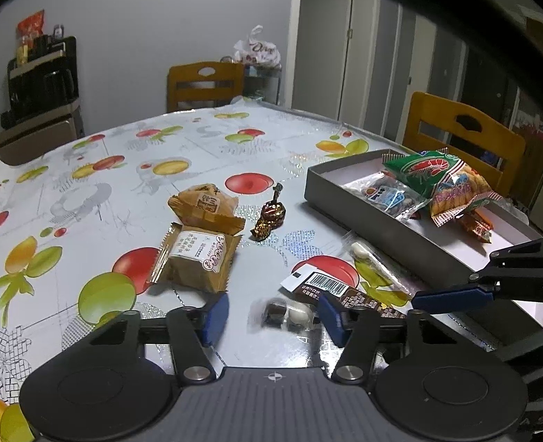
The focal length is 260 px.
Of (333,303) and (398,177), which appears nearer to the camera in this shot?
(333,303)

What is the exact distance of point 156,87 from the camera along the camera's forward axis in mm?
1202

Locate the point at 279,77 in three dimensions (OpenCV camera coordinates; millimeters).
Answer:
(46, -861, 1385)

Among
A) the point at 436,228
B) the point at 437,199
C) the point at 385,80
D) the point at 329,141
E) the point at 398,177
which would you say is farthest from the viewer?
the point at 385,80

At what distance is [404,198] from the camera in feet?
0.823

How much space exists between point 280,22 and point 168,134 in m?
1.429

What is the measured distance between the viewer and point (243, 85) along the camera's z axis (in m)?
1.211

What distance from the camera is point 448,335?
0.066 meters

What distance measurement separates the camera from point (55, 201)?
0.908 feet

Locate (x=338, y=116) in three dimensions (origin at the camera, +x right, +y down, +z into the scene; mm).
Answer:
(675, -1064, 2432)

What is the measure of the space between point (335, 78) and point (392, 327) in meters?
2.667

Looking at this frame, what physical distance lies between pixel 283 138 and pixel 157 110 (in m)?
1.150

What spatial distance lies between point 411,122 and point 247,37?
104.3 cm

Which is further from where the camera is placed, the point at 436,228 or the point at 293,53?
the point at 293,53

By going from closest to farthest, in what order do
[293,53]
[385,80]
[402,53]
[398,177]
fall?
1. [398,177]
2. [293,53]
3. [385,80]
4. [402,53]

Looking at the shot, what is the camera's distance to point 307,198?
285 mm

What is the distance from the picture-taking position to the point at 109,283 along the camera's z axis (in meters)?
0.179

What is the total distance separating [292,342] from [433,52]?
3.627m

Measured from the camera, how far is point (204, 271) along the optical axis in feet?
0.562

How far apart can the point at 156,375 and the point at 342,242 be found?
21.1cm

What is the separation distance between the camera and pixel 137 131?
527mm

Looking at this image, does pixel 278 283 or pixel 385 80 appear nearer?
pixel 278 283

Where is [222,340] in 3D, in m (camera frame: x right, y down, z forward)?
(-0.032, 0.076, 0.152)
